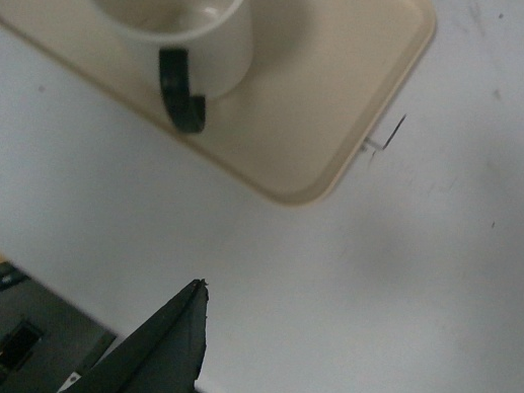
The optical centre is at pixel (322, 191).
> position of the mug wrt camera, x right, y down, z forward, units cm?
[-12.0, -14.0, 31.7]
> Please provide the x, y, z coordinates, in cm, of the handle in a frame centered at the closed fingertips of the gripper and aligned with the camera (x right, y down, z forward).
[-8.8, -7.7, 13.1]
